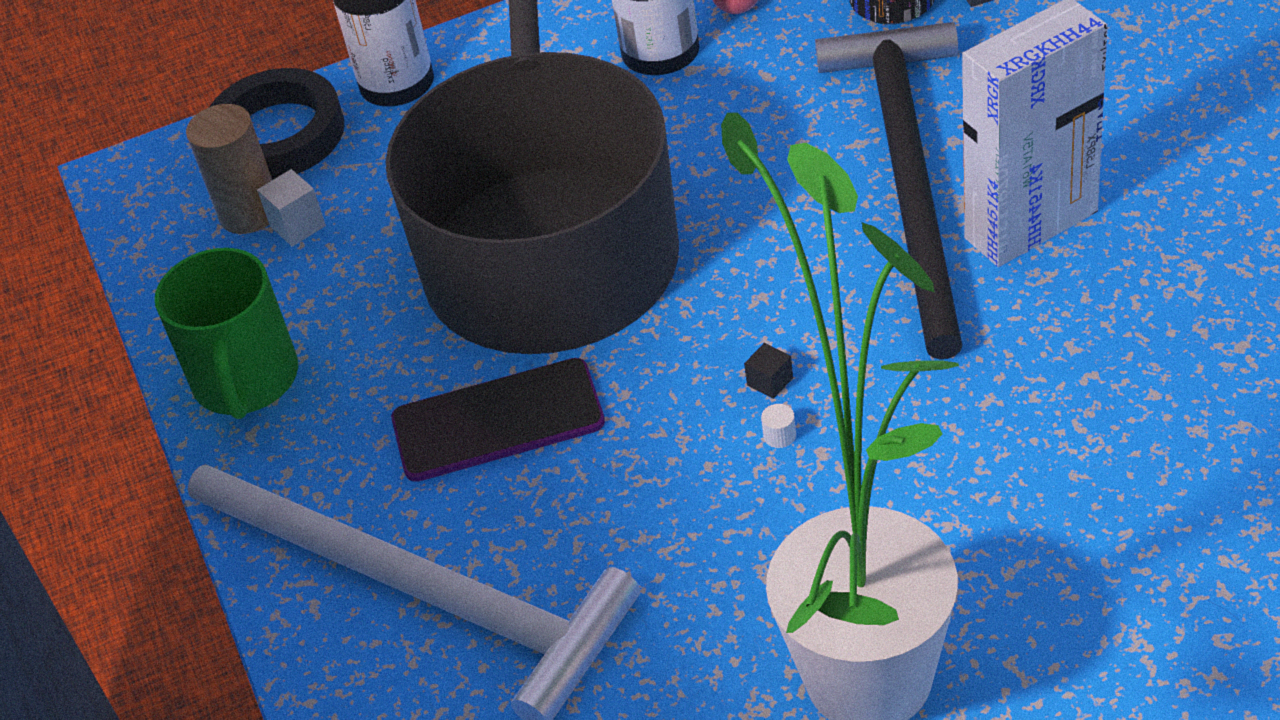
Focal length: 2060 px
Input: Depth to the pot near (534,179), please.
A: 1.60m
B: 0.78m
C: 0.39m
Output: A
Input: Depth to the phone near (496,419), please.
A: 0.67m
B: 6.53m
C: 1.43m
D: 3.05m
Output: C
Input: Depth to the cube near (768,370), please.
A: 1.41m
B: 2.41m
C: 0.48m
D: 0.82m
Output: A
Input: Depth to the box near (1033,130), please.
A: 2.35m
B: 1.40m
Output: B
